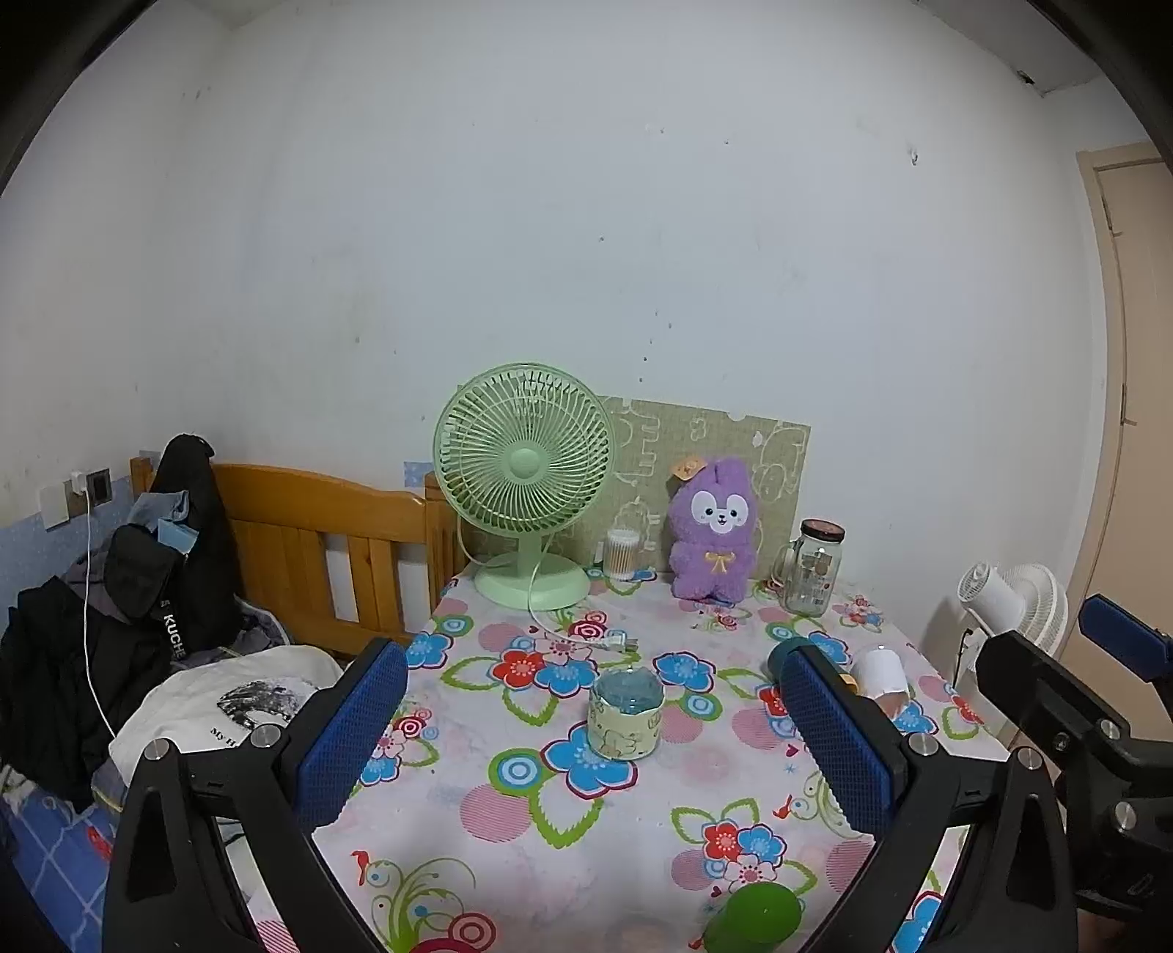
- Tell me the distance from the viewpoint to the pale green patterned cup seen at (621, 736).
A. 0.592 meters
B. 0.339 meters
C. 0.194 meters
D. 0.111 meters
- B.
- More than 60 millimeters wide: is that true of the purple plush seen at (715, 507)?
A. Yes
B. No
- A.
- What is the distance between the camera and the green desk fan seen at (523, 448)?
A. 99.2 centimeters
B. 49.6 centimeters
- B.
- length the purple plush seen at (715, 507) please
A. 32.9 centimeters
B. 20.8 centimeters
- B.
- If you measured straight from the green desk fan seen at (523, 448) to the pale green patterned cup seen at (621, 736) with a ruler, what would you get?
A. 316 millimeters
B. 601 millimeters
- A.
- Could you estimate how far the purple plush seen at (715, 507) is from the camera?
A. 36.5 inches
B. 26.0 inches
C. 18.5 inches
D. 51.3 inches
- B.
